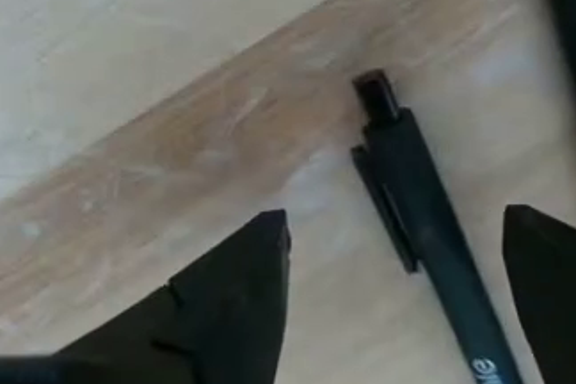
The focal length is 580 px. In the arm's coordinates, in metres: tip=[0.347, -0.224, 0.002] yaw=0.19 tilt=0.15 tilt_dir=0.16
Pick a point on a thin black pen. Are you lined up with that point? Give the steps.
Thin black pen: pixel (438, 265)
Spot straight below the gripper: (388, 218)
Error right in the image ~ 0.009 m
Error up in the image ~ -0.011 m
Image right, in the arm's axes = (cos(yaw), sin(yaw)) = (cos(0.19), sin(0.19)) = (0.982, 0.189)
Image up, in the arm's axes = (-sin(yaw), cos(yaw)) = (-0.189, 0.982)
Move = error right * image right + error up * image up = 0.009 * (0.982, 0.189) + (-0.011) * (-0.189, 0.982) = (0.011, -0.009) m
Target = tip + move = (0.347, -0.224) + (0.011, -0.009) = (0.358, -0.233) m
Distance to move = sqrt(0.011**2 + (-0.009)**2) = 0.014 m
Lined up (within 0.02 m)? 0.014 < 0.02, so yes
